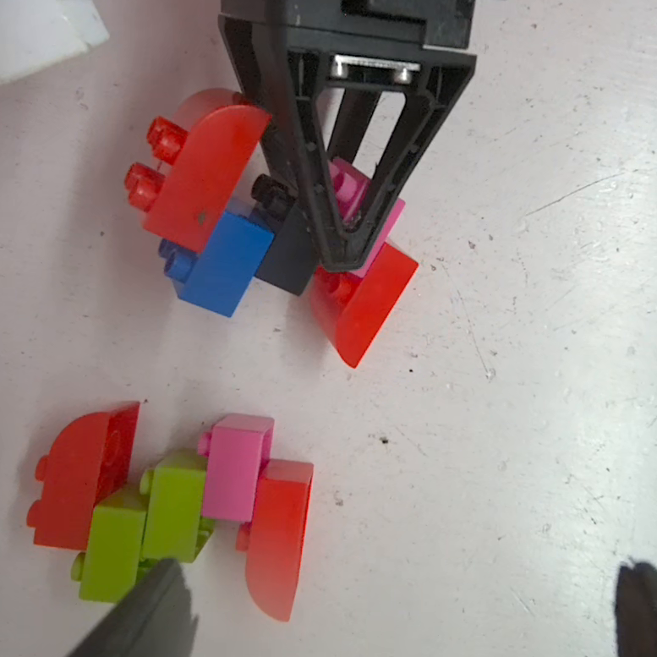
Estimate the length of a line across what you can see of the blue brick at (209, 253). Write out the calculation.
Actual span ≈ 3.8 cm
Endpoints: (184, 300), (238, 203)
Apparent span = √((238 - 184)² + (300 - 203)²) = 111 px
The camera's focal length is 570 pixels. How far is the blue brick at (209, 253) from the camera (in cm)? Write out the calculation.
Depth = focal length · actual span / apparent span = 570 · 3.8 / 111 = 19.5 cm
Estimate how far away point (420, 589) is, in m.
0.247
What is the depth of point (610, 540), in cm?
25.5
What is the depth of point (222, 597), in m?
0.240
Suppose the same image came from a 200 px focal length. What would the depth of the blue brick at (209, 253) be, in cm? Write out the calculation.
Depth = focal length · actual span / apparent span = 200 · 3.8 / 111 = 6.8 cm
